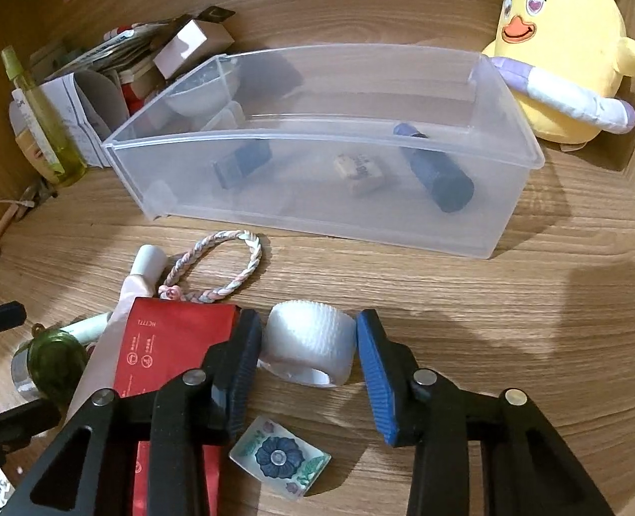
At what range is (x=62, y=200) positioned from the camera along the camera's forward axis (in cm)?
29.1

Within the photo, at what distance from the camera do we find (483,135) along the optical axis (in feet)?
0.657

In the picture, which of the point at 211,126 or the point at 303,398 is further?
the point at 211,126

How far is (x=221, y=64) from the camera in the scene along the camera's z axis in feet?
0.835

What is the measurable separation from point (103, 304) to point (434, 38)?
0.413 m

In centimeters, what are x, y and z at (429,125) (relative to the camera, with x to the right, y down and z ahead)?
(10.3, -11.9, 25.1)

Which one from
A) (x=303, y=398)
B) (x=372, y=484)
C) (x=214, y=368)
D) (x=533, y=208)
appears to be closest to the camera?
(x=214, y=368)

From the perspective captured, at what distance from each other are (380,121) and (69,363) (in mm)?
301

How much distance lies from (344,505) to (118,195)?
1.043 feet

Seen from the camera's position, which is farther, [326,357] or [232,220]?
[232,220]

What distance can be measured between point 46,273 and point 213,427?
277 millimetres

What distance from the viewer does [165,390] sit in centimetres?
7.0

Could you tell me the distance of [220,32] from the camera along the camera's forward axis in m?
0.279

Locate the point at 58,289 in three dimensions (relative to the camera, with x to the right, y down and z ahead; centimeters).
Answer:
(-22.2, 3.1, 19.7)

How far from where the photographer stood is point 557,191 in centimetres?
18.3

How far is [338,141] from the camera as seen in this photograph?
0.125 m

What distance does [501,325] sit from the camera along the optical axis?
0.136 m
